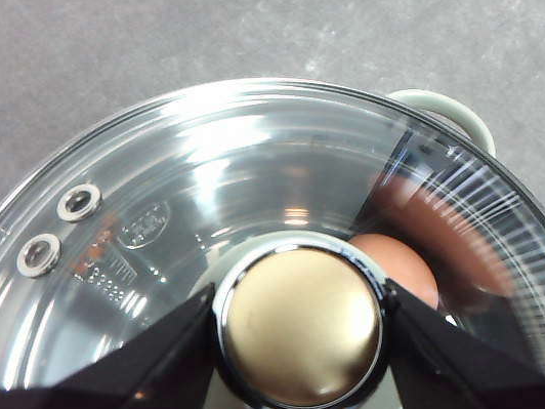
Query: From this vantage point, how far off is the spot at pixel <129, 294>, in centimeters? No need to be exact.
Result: 21cm from the camera.
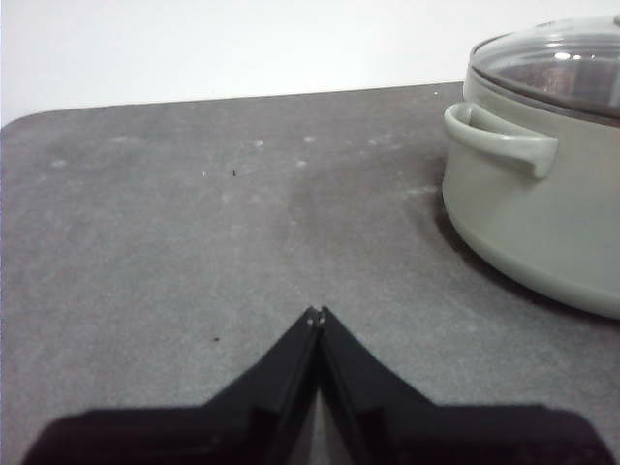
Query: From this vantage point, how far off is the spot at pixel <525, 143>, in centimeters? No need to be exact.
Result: 24cm from the camera.
